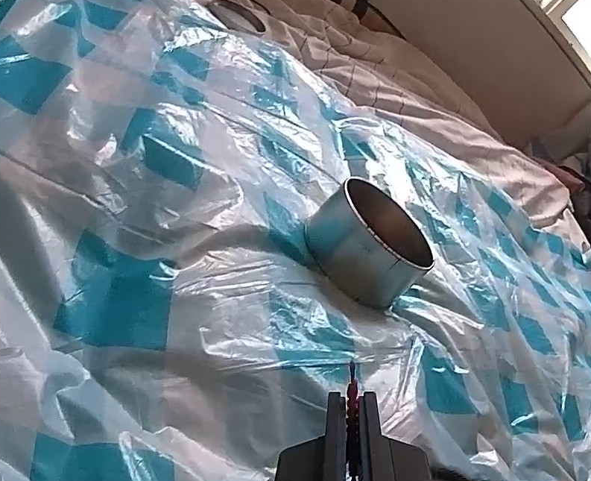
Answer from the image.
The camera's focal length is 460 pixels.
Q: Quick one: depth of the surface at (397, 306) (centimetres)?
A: 36.5 cm
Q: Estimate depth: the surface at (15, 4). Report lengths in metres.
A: 0.259 m
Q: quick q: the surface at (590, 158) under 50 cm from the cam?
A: no
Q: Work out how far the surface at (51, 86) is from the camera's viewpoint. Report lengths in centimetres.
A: 23.8 cm
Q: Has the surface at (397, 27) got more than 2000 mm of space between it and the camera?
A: no
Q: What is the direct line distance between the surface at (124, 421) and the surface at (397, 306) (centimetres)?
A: 25.3 cm
